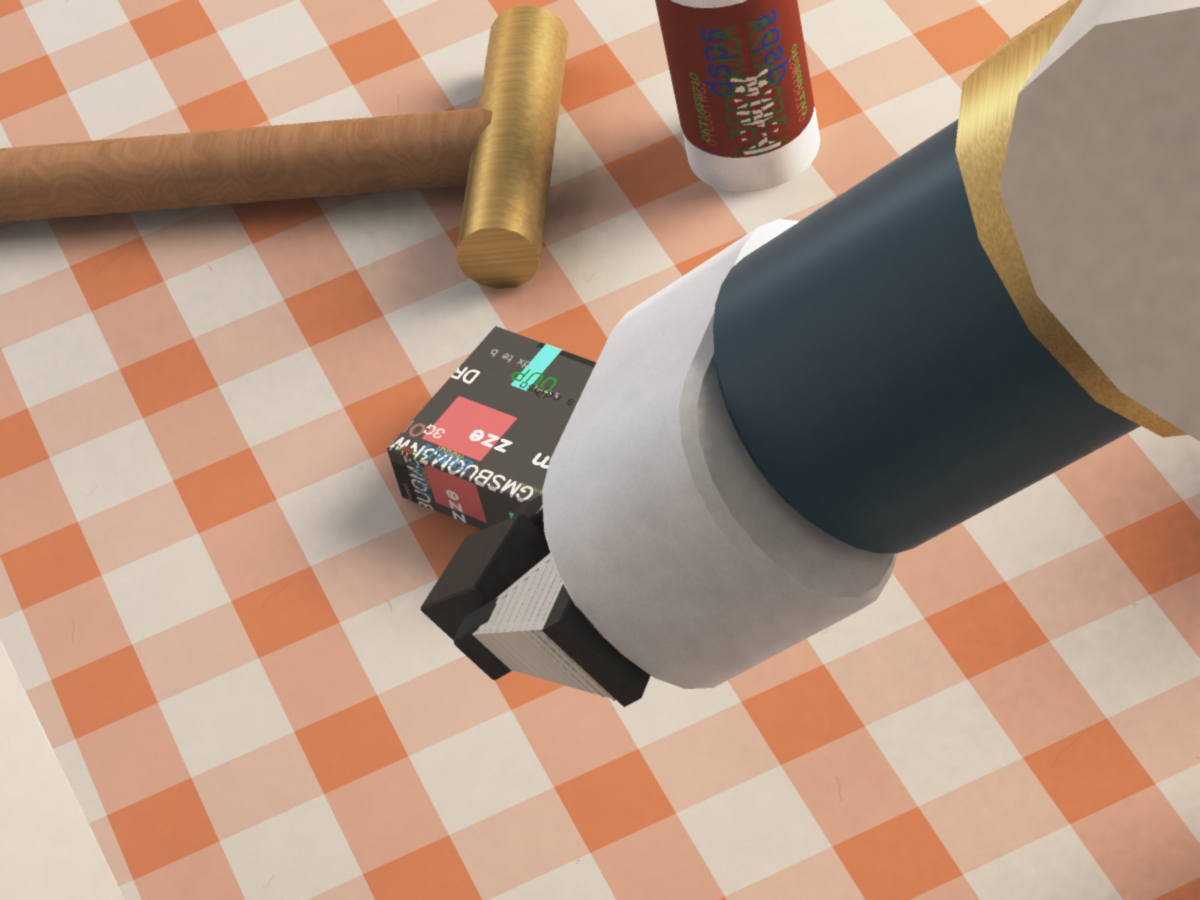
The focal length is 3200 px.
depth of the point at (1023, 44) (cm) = 55.7
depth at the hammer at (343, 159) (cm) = 105.3
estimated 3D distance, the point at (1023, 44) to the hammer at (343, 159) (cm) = 52.1
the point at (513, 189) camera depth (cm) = 102.1
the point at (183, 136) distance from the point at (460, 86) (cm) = 9.9
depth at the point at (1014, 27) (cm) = 107.2
